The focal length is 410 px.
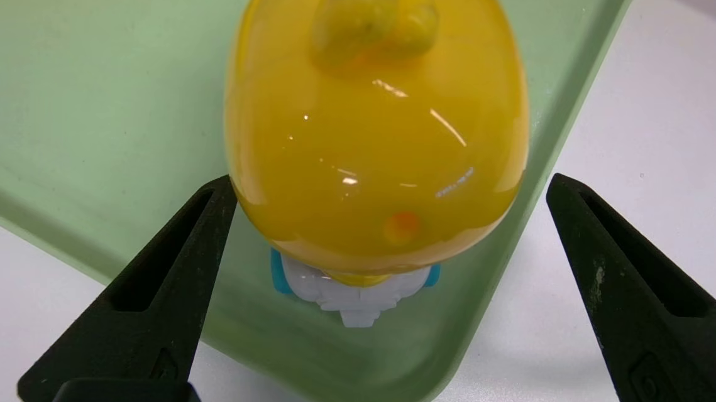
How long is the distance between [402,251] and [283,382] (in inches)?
4.10

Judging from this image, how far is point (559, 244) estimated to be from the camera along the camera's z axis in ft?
0.550

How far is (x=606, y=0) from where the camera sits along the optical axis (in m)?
0.185

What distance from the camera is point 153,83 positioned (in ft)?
0.547

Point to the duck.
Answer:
(377, 120)

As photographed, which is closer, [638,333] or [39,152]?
[638,333]

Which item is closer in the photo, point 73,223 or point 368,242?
point 368,242

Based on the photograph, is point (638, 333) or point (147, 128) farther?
point (147, 128)

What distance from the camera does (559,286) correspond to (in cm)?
16.5

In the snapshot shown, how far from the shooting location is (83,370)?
61 millimetres

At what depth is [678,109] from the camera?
0.182 metres

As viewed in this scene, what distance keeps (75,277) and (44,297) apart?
13mm

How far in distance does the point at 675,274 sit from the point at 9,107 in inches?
8.81

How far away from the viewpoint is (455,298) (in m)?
0.159

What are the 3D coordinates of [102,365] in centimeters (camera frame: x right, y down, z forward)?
(-3.9, 2.5, 6.2)

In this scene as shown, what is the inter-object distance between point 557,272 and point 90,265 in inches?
7.18

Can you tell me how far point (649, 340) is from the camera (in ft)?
0.241

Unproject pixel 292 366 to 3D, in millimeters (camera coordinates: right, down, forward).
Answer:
(-24, 62, 151)
